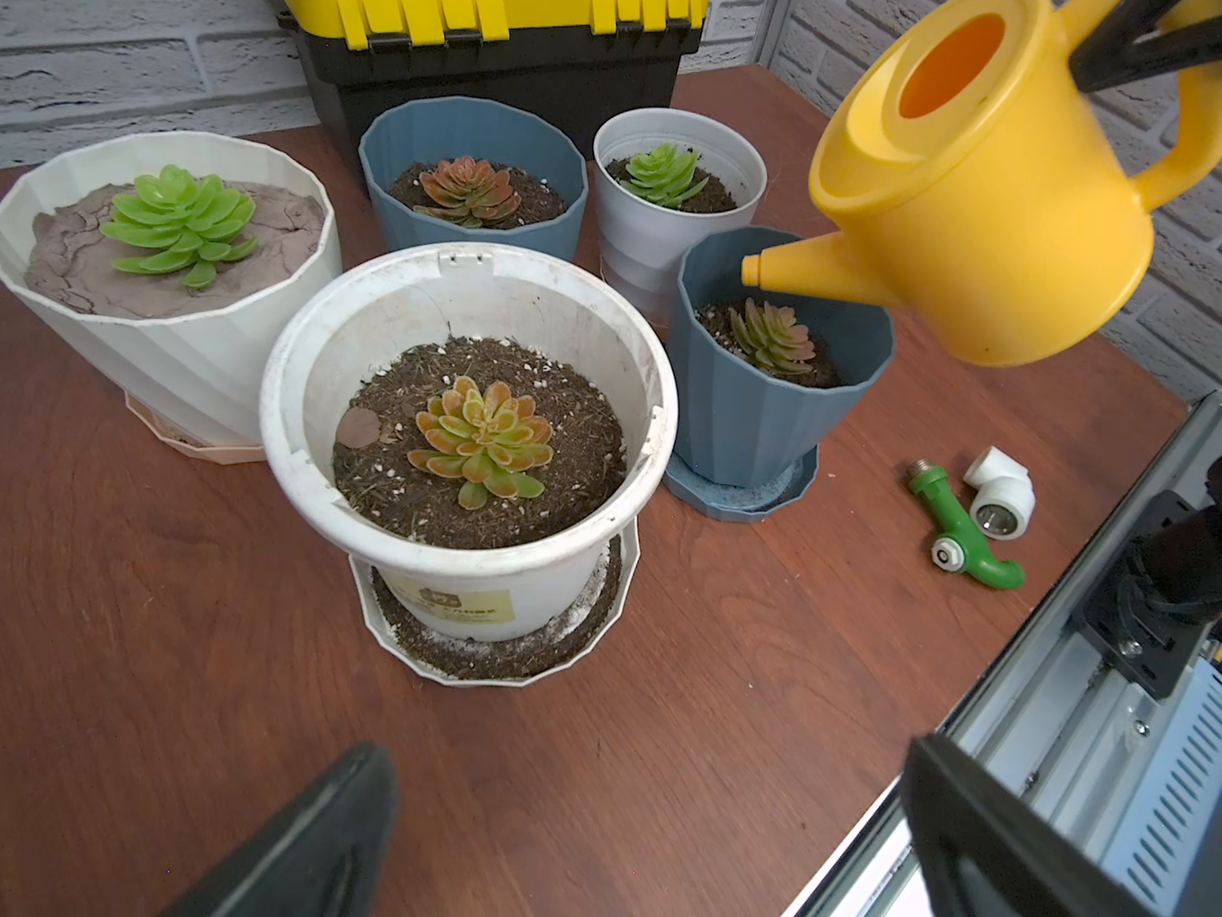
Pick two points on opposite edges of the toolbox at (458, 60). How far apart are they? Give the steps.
True size ~ 32.2 cm
Opposite edges: (301, 60), (679, 60)
Apparent size = 679 - 301 = 378 px
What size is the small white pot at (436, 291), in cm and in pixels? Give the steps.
True size ~ 16.3 cm
Opposite edges: (351, 553), (593, 277)
Apparent size = sqrt((593 - 351)**2 + (553 - 277)**2) = 367 px
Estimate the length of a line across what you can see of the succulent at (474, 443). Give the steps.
True size ~ 5.7 cm
Opposite edges: (424, 433), (551, 458)
Apparent size = sqrt((551 - 424)**2 + (458 - 433)**2) = 129 px
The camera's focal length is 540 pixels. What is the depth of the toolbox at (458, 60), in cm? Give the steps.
Distance = focal length * true size / apparent size = 540 * 32.2 / 378 = 46.0 cm
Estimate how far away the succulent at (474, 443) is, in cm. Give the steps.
Distance = focal length * true size / apparent size = 540 * 5.7 / 129 = 23.9 cm
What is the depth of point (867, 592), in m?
0.377
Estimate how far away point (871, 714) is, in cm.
33.4
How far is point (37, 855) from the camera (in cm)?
23.0
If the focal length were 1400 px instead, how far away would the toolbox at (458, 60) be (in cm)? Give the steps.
Distance = focal length * true size / apparent size = 1400 * 32.2 / 378 = 119.3 cm
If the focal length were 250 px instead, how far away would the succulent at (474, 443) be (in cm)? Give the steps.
Distance = focal length * true size / apparent size = 250 * 5.7 / 129 = 11.0 cm
